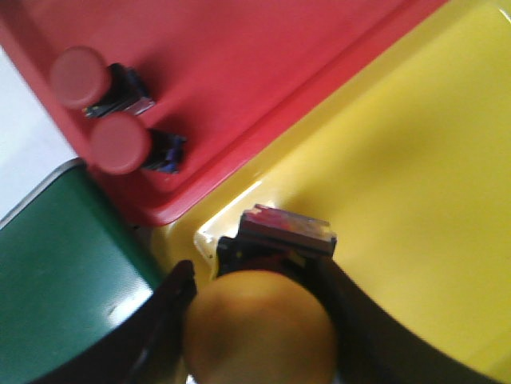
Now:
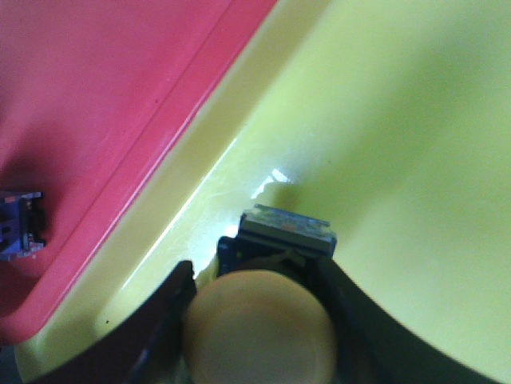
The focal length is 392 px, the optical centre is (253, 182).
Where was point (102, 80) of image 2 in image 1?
[245, 79]
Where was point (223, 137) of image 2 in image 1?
[314, 131]
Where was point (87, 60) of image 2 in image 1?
[238, 64]
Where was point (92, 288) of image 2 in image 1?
[211, 203]
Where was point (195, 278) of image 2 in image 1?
on the gripper
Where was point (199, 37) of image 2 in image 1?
[314, 68]
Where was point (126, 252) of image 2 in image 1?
[236, 187]
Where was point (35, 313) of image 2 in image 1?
[177, 208]
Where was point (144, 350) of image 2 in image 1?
on the gripper
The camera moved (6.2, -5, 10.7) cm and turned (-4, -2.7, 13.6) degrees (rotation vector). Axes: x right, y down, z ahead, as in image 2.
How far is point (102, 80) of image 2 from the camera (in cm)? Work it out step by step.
Match in image 1: (245, 79)
Lens distortion: small
Without the rotation = (245, 79) rotated by (4, 2.7, -13.6) degrees = (236, 52)
Disparity in x = 236 - 102 = 134 px
Pixels from centre = 236 - 253 = -17 px
Depth = (focal length * move right - pixels from centre * move ahead) / disparity = (392 * 6.2 - (-17) * 10.7) / 134 = (2430.4 - (-181.9)) / 134 = 2612.3 / 134 = 19.5 cm
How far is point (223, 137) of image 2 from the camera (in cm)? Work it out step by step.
Match in image 1: (314, 131)
Lens distortion: small
Without the rotation = (314, 131) rotated by (4, 2.7, -13.6) degrees = (316, 87)
Disparity in x = 316 - 223 = 93 px
Pixels from centre = 316 - 253 = 63 px
Depth = (focal length * move right - pixels from centre * move ahead) / disparity = (392 * 6.2 - 63 * 10.7) / 93 = (2430.4 - 674.1) / 93 = 1756.3 / 93 = 18.9 cm
